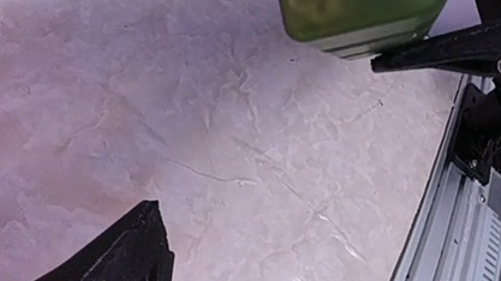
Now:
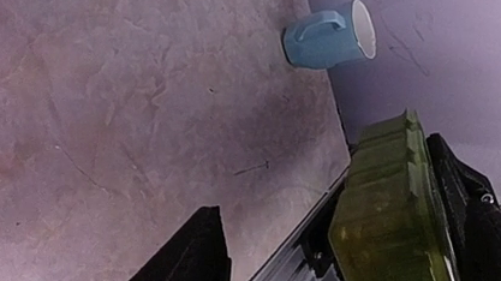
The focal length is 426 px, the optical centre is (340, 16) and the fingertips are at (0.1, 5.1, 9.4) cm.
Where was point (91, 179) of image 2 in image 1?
[215, 177]
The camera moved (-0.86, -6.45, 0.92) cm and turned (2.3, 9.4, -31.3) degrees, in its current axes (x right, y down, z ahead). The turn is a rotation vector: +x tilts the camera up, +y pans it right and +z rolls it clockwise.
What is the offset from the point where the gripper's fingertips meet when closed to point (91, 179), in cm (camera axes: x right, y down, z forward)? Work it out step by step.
Same point in image 1: (215, 177)
Lens distortion: too large to triangulate
Depth ≈ 25.4 cm
Right of the camera ≈ -17.9 cm
Down from the camera ≈ 11.7 cm
Offset = (right, down, depth) - fingertips = (-17.9, 11.7, 25.4) - (0.1, 5.1, 9.4) = (-18.0, 6.6, 16.0) cm
If I closed now, would that point be between the fingertips? no
